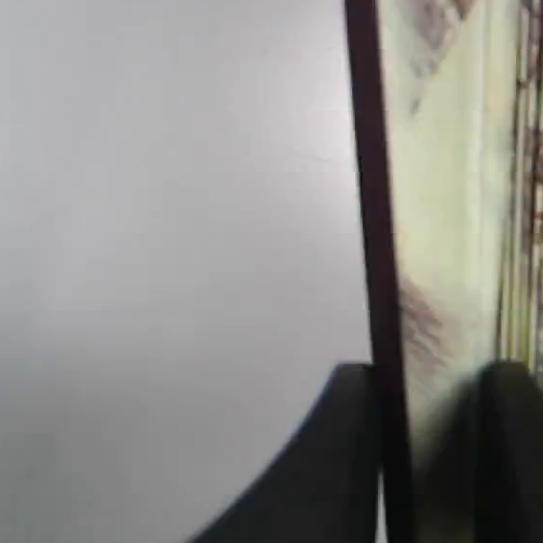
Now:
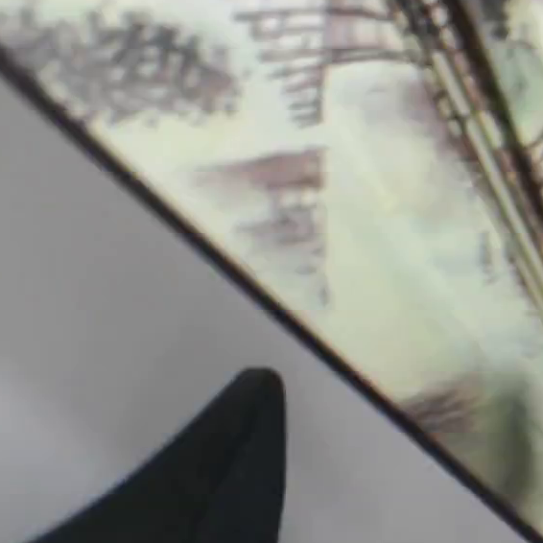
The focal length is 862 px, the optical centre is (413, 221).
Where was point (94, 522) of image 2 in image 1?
on the gripper
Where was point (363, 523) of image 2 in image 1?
hidden
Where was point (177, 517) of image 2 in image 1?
on the gripper
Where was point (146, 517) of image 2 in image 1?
on the gripper
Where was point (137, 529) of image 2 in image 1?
on the gripper
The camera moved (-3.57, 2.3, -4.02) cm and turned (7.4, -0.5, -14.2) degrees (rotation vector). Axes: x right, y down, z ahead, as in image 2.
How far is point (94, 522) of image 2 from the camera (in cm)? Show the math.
In image 1: it moves with the camera, so can't triangulate
Depth: about 7.7 cm
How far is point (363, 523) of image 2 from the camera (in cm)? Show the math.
In image 1: hidden, so can't triangulate
Depth: about 37.3 cm
